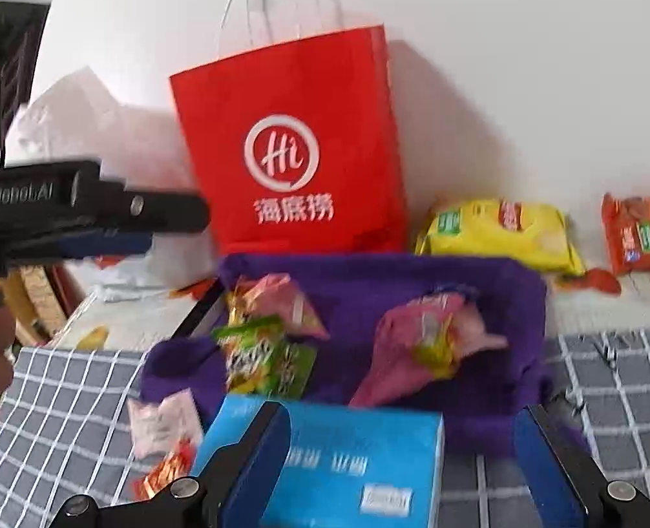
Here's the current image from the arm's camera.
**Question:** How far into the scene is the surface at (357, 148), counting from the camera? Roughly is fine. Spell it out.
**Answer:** Thirty-eight centimetres.

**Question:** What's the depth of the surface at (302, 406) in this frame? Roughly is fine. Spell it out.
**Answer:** Twenty-five centimetres.

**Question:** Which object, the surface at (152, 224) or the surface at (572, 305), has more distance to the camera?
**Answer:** The surface at (572, 305).

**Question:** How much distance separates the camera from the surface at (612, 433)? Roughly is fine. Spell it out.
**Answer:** Twenty-two centimetres.

